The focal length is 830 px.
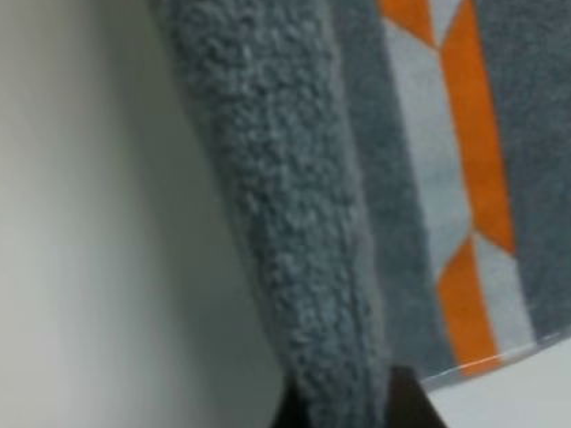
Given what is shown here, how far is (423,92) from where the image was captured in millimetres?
221

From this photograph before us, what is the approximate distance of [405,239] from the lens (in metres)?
0.231

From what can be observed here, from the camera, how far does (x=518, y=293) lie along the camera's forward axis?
0.246 metres

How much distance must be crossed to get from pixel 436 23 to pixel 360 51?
2.2 cm

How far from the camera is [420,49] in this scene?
21.8cm

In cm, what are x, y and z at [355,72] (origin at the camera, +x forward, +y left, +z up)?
(21.6, -1.8, 3.7)

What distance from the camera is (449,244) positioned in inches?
9.18

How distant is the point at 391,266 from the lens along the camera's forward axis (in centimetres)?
23.4

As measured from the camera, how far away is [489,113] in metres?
0.229

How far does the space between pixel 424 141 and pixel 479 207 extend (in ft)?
0.088

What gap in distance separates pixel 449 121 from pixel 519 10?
3.7 centimetres

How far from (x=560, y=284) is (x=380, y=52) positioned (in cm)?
9.3

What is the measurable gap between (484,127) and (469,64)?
0.018 meters

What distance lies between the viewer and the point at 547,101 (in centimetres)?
23.3

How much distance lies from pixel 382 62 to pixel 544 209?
0.222 ft

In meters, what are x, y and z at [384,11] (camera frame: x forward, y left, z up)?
(0.214, -0.026, 0.052)

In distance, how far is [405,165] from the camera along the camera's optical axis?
0.224 metres

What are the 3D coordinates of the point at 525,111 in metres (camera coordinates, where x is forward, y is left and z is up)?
(0.233, -0.068, 0.029)
